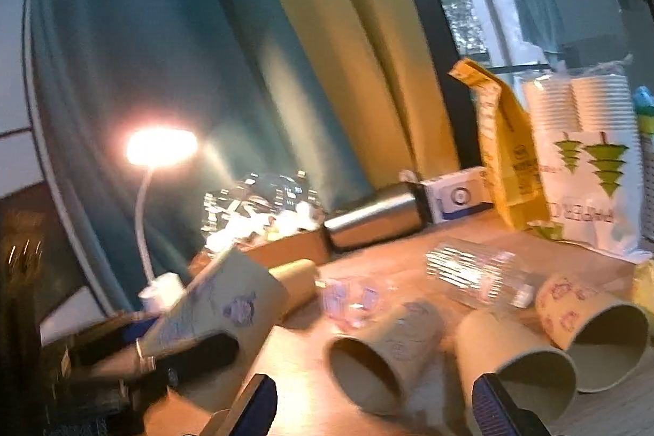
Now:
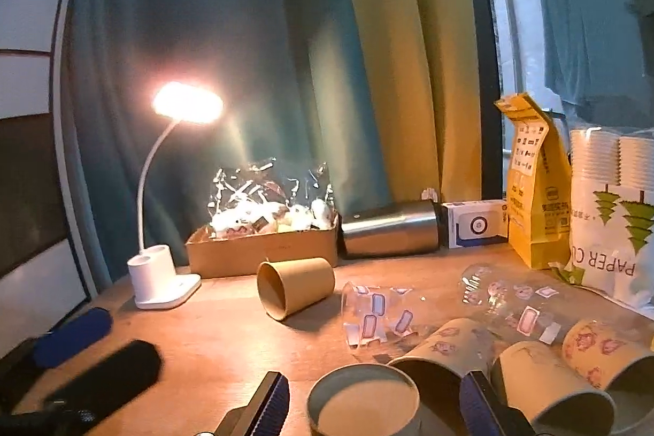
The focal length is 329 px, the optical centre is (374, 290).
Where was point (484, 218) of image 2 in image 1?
[464, 188]
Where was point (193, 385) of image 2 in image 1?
hidden
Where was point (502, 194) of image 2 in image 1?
[481, 161]
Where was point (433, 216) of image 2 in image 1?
[410, 197]
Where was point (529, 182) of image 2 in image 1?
[493, 145]
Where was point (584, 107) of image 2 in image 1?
[565, 54]
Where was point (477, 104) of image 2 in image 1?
[434, 78]
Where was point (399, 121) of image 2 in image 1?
[360, 113]
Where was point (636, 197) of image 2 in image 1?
[598, 140]
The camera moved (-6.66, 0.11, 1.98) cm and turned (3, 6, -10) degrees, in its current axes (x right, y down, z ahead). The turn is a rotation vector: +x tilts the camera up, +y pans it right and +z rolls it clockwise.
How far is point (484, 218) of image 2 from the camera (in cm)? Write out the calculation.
In image 1: (464, 188)
Lens distortion: too large to triangulate
Depth ≈ 54.4 cm
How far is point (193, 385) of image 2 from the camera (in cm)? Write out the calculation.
In image 1: hidden, so can't triangulate
Depth ≈ 27.2 cm
